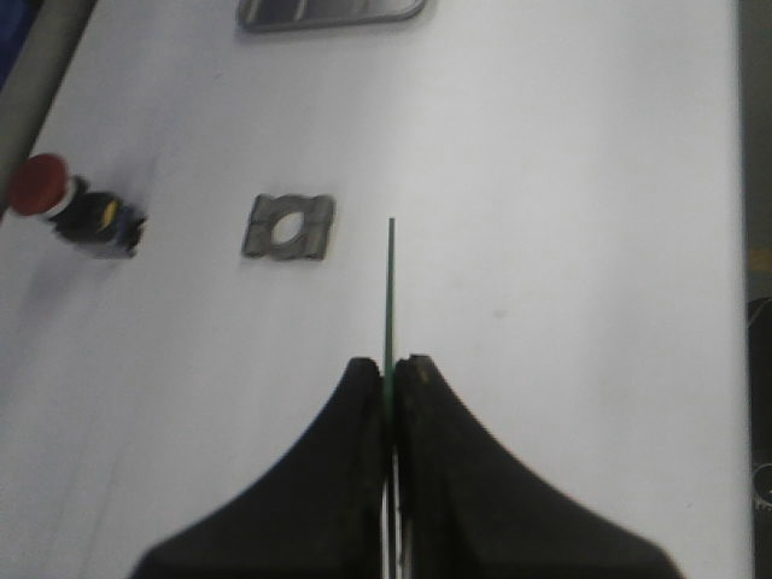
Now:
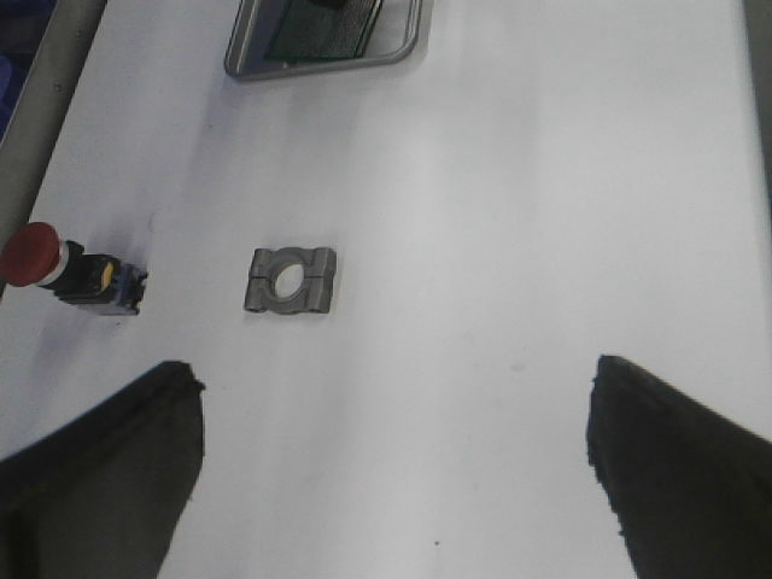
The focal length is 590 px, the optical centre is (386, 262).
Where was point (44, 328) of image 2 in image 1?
[40, 265]
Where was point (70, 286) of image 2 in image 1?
[72, 221]
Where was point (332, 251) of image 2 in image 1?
[331, 200]
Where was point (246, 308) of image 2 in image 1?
[244, 252]
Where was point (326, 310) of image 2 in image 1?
[321, 256]
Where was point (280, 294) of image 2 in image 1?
[278, 240]
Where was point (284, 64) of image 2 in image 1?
[296, 15]
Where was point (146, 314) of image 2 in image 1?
[142, 257]
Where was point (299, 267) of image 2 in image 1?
[299, 215]
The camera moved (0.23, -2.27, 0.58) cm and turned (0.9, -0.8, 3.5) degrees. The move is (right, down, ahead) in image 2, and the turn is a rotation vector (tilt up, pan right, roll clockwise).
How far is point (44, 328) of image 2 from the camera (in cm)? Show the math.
Same point in image 1: (40, 265)
Lens distortion: small
Without the rotation = (40, 265) rotated by (-0.9, 0.8, -3.5) degrees = (52, 295)
Shift in y = 295 − 328 = -33 px
Pixels from centre = 295 − 262 = 33 px
Depth = (focal length × move down − pixels from centre × move ahead) / shift = (590 × (-2.27) − 33 × 0.58) / (-33) = (-1339.3 − 19.14) / (-33) = -1358.44 / (-33) = 41.2 cm
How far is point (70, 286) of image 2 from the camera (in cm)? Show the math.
Same point in image 1: (72, 221)
Lens distortion: small
Without the rotation = (72, 221) rotated by (-0.9, 0.8, -3.5) degrees = (81, 249)
Shift in y = 249 − 286 = -37 px
Pixels from centre = 249 − 262 = -13 px
Depth = (focal length × move down − pixels from centre × move ahead) / shift = (590 × (-2.27) − (-13) × 0.58) / (-37) = (-1339.3 − (-7.54)) / (-37) = -1331.76 / (-37) = 36.0 cm
